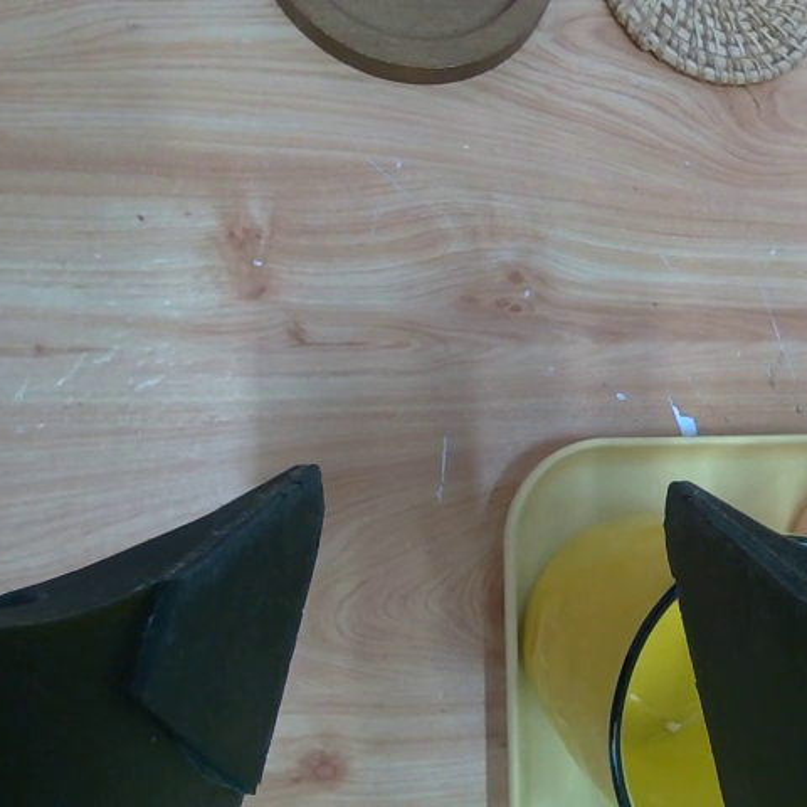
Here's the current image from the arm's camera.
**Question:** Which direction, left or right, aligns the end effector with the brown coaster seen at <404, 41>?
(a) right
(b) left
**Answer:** b

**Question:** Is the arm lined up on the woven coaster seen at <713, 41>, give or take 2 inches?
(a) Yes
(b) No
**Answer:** b

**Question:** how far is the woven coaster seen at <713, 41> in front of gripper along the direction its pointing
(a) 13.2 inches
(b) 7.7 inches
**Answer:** b

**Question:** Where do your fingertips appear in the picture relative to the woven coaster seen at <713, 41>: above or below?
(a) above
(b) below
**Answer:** b

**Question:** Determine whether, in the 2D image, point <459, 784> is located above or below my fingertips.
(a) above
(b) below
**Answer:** b

